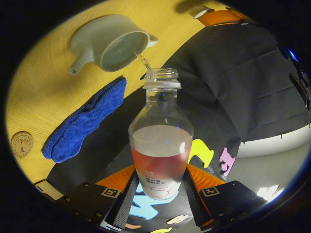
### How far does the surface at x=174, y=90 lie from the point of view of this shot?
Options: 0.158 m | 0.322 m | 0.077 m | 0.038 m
0.077 m

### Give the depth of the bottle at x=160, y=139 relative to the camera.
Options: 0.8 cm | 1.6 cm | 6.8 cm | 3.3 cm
6.8 cm

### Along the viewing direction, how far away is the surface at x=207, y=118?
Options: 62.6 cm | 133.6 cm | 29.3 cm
62.6 cm

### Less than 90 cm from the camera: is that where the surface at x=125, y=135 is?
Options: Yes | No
Yes

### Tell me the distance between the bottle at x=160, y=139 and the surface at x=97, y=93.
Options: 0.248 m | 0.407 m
0.248 m

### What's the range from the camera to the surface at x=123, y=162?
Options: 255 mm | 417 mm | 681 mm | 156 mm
417 mm

